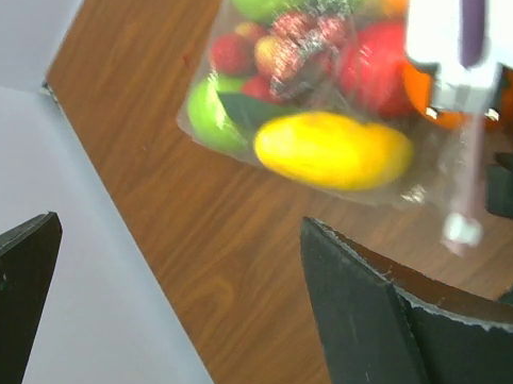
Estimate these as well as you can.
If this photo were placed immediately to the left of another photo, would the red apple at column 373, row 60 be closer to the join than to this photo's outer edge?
Yes.
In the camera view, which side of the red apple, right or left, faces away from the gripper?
Right.
